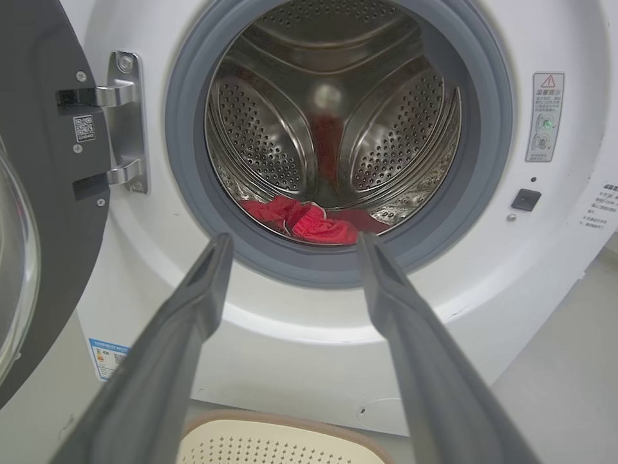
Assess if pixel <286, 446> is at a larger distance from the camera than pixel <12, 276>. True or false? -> true
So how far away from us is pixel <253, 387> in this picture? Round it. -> 50 cm
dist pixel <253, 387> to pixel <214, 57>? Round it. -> 46 cm
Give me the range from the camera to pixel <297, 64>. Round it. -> 62 cm
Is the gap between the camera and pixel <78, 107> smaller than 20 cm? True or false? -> false
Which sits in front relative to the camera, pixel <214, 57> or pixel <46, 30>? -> pixel <46, 30>
